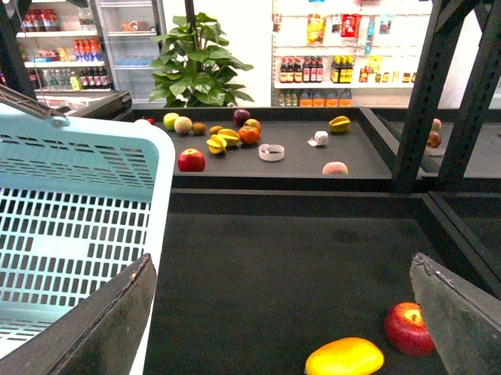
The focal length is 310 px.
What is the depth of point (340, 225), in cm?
80.7
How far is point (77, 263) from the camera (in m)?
0.479
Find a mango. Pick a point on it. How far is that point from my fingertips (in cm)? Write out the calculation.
Where the fingertips would meet: at (275, 261), depth ≈ 10.0 cm
Mango: at (344, 358), depth ≈ 45.7 cm
Forward = object depth − fingertip depth = 45.7 − 10.0 = 35.7 cm
Right of the fingertips ≈ 13.1 cm
Down from the fingertips ≈ 22.5 cm
Total distance = √(forward² + right² + down²) = √(35.7² + 13.1² + 22.5²) = 44.2 cm
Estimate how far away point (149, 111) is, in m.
1.550
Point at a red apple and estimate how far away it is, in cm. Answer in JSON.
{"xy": [191, 160], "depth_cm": 102.7}
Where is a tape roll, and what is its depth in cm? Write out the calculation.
Location: (272, 152)
Edges: (258, 153), (284, 153)
Apparent size = 284 − 258 = 26 px
Physical size ≈ 9.5 cm
Distance from the camera = focal length × physical size / apparent size = 310 × 9.5 / 26 = 113.3 cm
